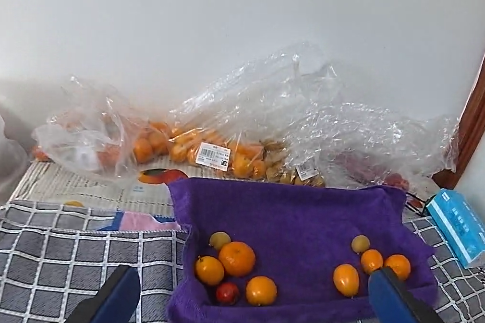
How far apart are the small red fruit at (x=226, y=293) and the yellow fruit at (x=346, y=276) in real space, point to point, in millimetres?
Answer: Straight line: 145mm.
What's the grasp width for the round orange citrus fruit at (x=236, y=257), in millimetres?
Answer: About 37mm, judging by the image.
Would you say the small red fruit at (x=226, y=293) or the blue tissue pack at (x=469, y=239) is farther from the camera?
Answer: The blue tissue pack is the farther one.
